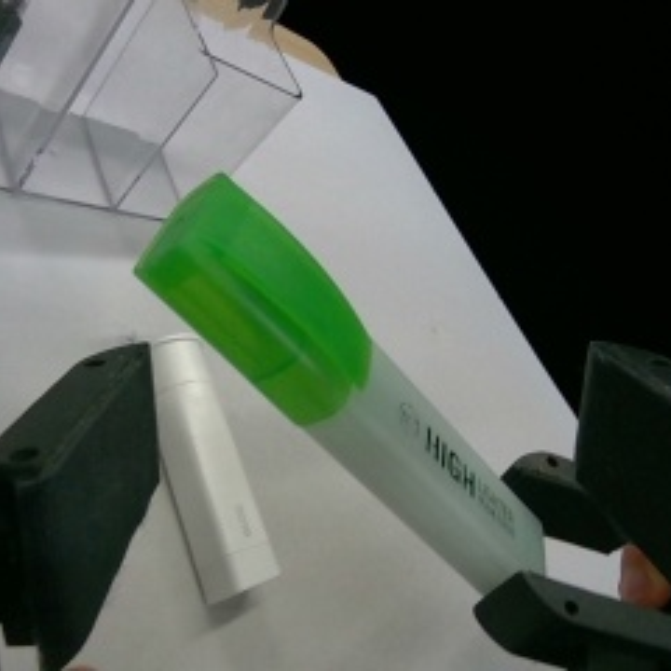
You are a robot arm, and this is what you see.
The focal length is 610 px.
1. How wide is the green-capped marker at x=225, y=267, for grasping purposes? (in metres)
~0.021 m.
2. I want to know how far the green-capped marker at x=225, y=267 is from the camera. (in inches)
~3.2 in.
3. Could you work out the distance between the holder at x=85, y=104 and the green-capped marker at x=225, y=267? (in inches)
~6.2 in.
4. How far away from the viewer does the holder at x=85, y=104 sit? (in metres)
~0.207 m.
